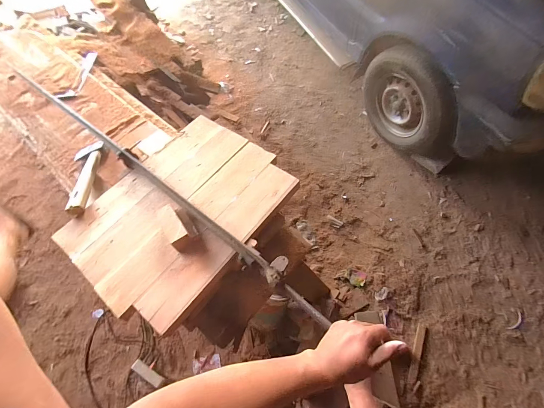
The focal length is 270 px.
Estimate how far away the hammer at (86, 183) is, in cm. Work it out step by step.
Opposite edges: (96, 141), (74, 216)
Actual span parallel to the image plane ≈ 25.0 cm
Span in pixels = √((96 - 74)² + (216 - 141)²) = 78 px
Distance from the camera = focal length × actual span / span in pixels = 270 × 25.0 / 78 = 86.5 cm
